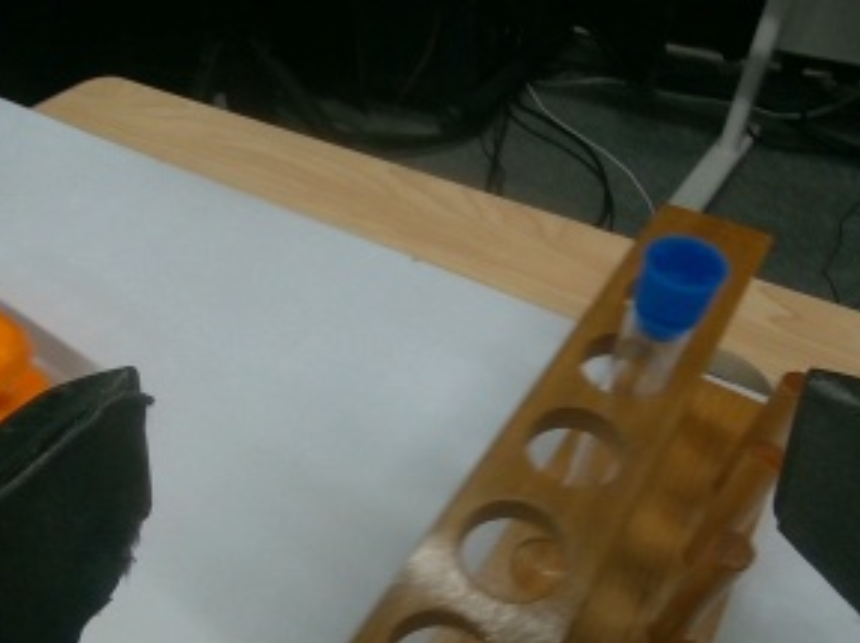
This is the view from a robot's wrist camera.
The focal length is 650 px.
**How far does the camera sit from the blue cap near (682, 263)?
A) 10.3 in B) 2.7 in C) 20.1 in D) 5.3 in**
D

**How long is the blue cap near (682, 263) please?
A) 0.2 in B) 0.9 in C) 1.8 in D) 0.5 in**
B

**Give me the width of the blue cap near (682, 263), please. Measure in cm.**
1.3 cm

